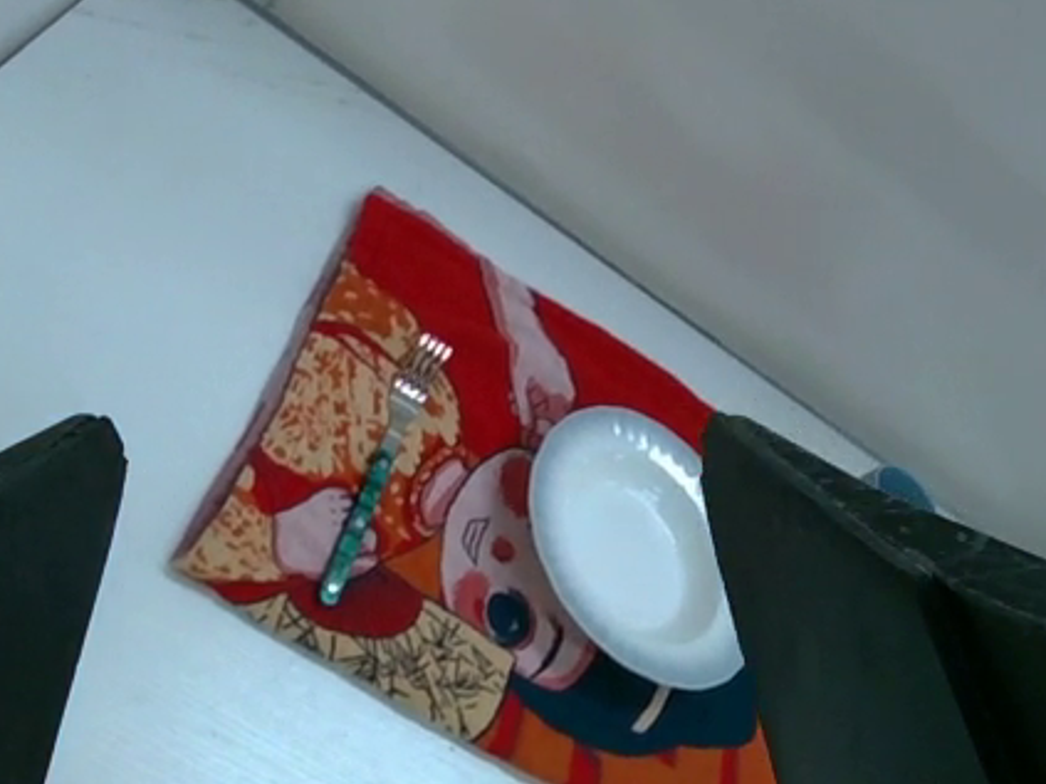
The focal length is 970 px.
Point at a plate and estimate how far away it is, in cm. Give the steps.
Location: (624, 542)
Opposite edges: (596, 406), (656, 682)
Size in the image = √((656 - 596)² + (682 - 406)²) = 282 px
Actual size ≈ 19.8 cm
Distance = focal length × actual size / size in the image = 970 × 19.8 / 282 = 68.1 cm
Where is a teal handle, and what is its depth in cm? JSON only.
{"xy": [359, 518], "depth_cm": 59.8}
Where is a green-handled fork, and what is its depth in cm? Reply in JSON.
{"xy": [421, 364], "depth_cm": 69.7}
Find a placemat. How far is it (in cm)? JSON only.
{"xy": [448, 622], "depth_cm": 59.6}
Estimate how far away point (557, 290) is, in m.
0.843
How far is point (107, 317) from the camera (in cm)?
58.9
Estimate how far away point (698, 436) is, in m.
0.824
